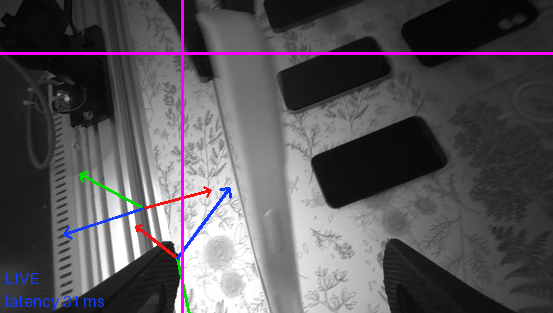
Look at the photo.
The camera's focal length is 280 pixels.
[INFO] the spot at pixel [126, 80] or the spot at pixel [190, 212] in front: spot at pixel [190, 212]
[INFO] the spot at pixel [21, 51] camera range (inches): 14
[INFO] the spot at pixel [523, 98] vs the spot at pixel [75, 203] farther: spot at pixel [75, 203]
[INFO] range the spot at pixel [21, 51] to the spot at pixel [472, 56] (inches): 23
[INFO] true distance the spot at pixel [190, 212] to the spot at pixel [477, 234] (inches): 13
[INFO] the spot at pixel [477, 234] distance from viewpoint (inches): 12
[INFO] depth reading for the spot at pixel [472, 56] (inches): 14
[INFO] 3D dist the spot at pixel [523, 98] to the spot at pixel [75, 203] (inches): 24
